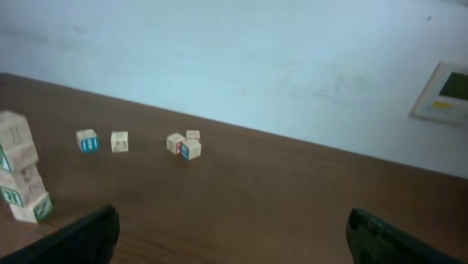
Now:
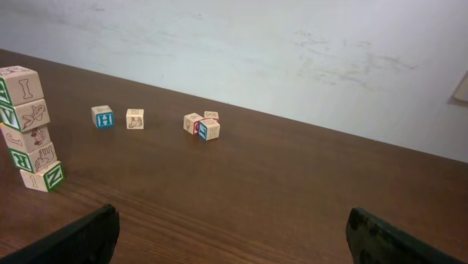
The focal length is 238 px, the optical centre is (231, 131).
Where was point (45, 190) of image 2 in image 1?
[35, 221]
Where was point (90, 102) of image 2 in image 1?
[75, 124]
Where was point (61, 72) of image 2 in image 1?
[45, 92]
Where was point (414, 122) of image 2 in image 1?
[382, 134]
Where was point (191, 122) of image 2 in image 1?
[173, 144]
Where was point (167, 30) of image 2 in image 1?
[150, 51]
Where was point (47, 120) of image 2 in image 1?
[36, 159]
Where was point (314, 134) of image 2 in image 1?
[292, 148]
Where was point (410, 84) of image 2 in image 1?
[377, 101]
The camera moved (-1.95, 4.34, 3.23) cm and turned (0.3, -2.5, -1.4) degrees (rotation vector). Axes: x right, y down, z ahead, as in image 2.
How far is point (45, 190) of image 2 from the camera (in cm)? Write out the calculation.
Same point in image 1: (35, 221)
Lens distortion: small
Without the rotation = (35, 221) rotated by (-0.3, 2.5, 1.4) degrees = (49, 215)
Parallax in y = 215 − 190 = 25 px
Pixels from centre = 215 − 131 = 84 px
Depth = (focal length × move down − pixels from centre × move ahead) ÷ parallax = (238 × 4.34 − 84 × 3.23) ÷ 25 = (1032.92 − 271.32) ÷ 25 = 761.6 ÷ 25 = 30.5 cm
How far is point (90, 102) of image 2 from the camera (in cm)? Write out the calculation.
Same point in image 1: (75, 124)
Lens distortion: small
Without the rotation = (75, 124) rotated by (-0.3, 2.5, 1.4) degrees = (90, 122)
Parallax in y = 122 − 102 = 20 px
Pixels from centre = 122 − 131 = -9 px
Depth = (focal length × move down − pixels from centre × move ahead) ÷ parallax = (238 × 4.34 − (-9) × 3.23) ÷ 20 = (1032.92 − (-29.07)) ÷ 20 = 1061.99 ÷ 20 = 53.1 cm
